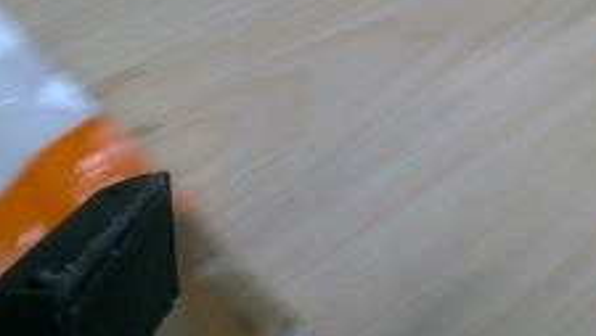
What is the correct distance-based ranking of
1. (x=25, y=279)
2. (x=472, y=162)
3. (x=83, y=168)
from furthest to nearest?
(x=472, y=162) > (x=83, y=168) > (x=25, y=279)

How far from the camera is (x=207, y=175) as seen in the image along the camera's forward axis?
7.56 inches

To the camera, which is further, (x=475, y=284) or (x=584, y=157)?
(x=584, y=157)

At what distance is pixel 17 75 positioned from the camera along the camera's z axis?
0.553 feet

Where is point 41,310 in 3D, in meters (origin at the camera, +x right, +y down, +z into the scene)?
(-0.027, 0.015, 0.063)

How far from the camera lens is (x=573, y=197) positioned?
184 mm

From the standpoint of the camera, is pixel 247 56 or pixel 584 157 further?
pixel 247 56

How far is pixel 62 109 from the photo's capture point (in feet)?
0.535

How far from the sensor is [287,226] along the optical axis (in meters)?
0.182

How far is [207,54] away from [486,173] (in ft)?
0.364

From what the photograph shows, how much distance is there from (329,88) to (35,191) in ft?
0.340

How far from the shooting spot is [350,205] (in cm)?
18.5

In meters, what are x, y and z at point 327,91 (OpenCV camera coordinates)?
(0.011, -0.028, 0.209)

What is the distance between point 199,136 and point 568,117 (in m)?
0.131

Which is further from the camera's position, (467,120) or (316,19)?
(316,19)

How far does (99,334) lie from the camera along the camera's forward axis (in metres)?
0.070

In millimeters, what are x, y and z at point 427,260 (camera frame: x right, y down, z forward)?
(40, 29, 174)

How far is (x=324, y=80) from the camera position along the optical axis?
0.694 ft

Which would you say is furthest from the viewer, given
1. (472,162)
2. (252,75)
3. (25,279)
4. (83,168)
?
(252,75)

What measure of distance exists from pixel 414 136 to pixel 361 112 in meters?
0.021

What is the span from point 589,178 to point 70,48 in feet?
0.634

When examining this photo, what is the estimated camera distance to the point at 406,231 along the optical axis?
7.06 inches

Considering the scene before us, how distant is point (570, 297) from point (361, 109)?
0.092 metres
